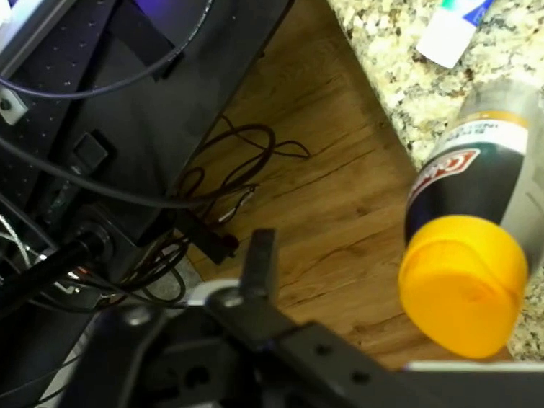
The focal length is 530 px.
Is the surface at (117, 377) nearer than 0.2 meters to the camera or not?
yes
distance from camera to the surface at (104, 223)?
0.631 meters
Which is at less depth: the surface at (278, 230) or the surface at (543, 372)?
the surface at (543, 372)
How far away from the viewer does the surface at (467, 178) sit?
0.196 meters
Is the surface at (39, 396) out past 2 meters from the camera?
no
